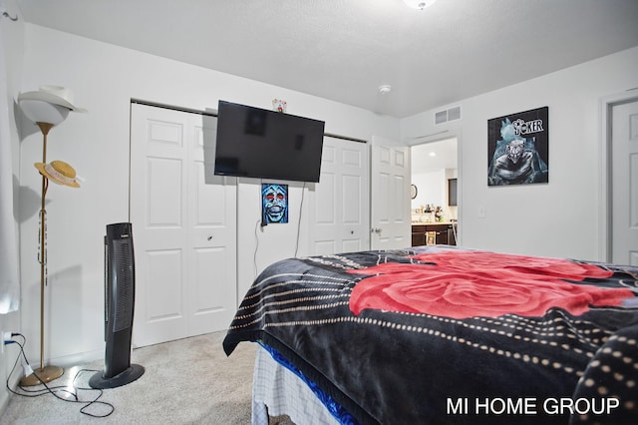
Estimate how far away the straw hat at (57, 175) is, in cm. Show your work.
Edges: (34, 165), (78, 178)
True size ≈ 30.2 cm
Size in the image = √((78 − 34)² + (178 − 165)²) = 46 px
Focal length ≈ 320 px
Depth = focal length × true size ÷ size in the image = 320 × 30.2 ÷ 46 = 210.1 cm
